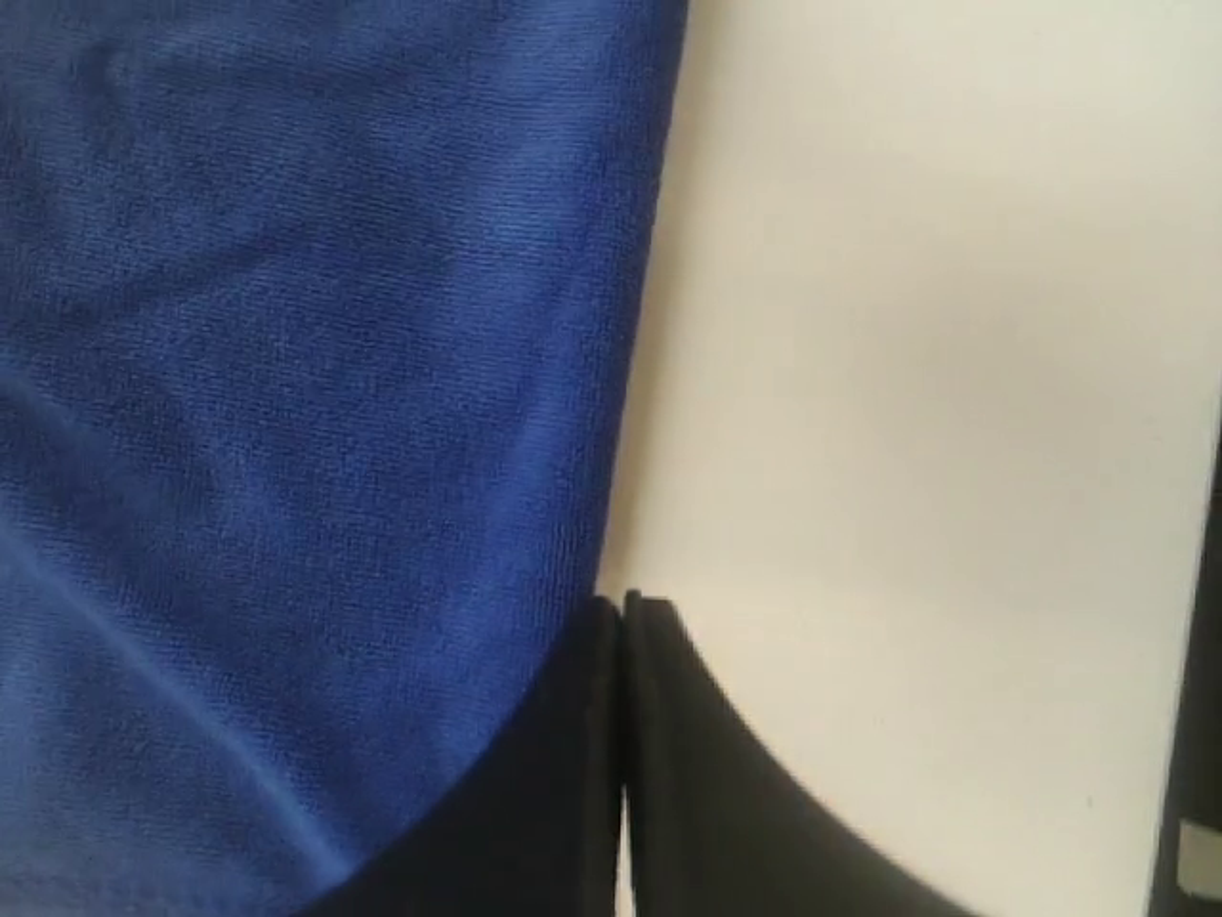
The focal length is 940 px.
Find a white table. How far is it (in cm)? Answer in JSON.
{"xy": [917, 344], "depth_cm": 19.4}
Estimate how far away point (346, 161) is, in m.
0.187
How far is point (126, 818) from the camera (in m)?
0.176
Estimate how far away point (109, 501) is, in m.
0.178
